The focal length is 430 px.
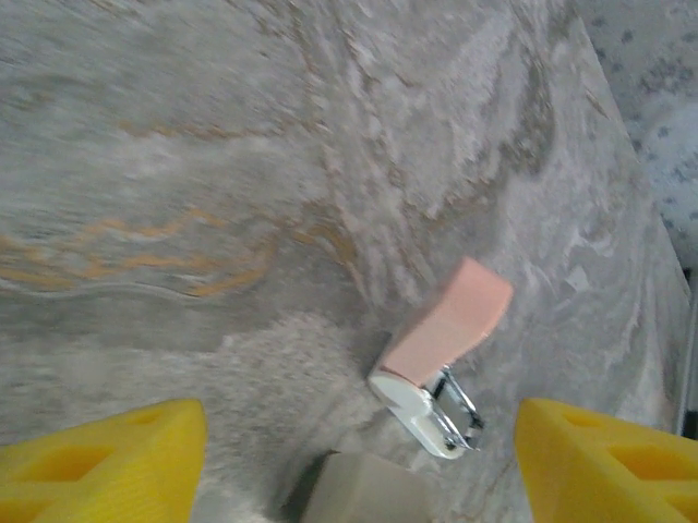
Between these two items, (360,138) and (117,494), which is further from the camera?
(360,138)

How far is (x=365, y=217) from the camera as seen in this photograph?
0.603 ft

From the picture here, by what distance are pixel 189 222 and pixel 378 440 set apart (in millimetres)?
110

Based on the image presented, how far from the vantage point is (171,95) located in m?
0.14

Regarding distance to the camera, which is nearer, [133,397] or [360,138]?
[133,397]

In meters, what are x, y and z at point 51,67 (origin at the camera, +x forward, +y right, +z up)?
(0.117, -0.083, 0.054)

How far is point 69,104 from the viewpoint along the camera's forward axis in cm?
11.8

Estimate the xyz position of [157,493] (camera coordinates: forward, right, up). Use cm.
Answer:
(7.3, -3.4, -4.0)

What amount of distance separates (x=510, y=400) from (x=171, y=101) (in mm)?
214

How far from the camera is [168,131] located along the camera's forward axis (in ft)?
0.44

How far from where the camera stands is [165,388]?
0.403 ft

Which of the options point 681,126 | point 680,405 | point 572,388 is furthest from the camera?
point 681,126

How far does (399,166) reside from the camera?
20.3 cm

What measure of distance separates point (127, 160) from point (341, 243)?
0.08 m

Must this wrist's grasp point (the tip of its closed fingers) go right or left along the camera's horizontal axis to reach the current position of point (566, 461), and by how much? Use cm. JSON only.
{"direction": "right", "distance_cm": 3.4}

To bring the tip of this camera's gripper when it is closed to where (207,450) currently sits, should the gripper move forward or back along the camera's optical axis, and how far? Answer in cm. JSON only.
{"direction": "forward", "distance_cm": 3.5}

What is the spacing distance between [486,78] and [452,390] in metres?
0.20

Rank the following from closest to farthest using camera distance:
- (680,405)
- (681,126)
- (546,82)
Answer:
(546,82), (680,405), (681,126)

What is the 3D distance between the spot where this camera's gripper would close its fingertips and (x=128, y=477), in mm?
46

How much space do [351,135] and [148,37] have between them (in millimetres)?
83

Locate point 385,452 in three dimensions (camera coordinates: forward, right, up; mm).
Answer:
(171, 12, -76)

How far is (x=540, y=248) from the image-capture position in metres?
0.28

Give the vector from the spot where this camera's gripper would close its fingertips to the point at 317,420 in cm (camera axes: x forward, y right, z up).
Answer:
(6.0, -1.4, -2.2)

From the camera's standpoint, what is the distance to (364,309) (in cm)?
17.5

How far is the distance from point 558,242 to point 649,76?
0.30 metres

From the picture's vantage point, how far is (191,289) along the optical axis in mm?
132

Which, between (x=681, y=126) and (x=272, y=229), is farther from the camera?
(x=681, y=126)
